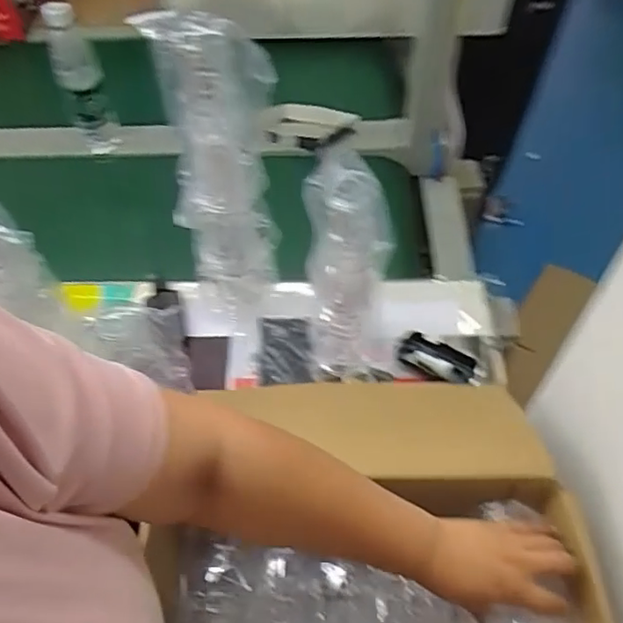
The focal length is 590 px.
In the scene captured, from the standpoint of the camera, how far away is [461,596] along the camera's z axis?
1.463 ft

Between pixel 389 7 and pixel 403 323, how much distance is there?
0.743 metres

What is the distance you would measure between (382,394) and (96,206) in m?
0.800

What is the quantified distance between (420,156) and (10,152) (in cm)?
76.0

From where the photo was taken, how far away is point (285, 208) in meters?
1.093

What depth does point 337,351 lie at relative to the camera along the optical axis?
817mm

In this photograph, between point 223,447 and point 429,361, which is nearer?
point 223,447

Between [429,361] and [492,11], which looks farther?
[492,11]

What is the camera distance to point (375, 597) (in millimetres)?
544

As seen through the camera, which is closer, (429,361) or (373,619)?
(373,619)

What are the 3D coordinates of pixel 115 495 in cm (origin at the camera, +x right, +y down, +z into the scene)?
(-11.2, 10.5, 31.9)

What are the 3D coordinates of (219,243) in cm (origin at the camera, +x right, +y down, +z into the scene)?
(-11.9, -8.0, 77.4)

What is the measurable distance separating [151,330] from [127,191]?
607 mm

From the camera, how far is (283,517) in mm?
389

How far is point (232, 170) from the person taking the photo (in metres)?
0.658

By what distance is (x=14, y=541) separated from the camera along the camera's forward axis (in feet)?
0.818

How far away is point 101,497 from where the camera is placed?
31.6 centimetres

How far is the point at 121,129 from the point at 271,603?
2.995 feet

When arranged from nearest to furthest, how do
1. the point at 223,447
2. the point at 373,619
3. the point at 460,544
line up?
the point at 223,447 → the point at 460,544 → the point at 373,619

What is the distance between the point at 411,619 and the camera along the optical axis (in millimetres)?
528

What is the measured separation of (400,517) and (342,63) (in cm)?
118.0

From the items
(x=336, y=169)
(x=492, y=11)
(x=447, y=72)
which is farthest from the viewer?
(x=447, y=72)

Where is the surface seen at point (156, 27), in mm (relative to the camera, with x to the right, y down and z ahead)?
(-143, -252, 591)
